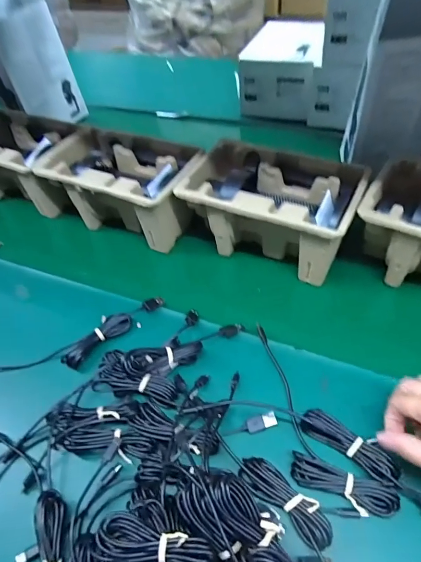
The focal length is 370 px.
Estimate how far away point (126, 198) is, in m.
0.530
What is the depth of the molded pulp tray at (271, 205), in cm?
52.3
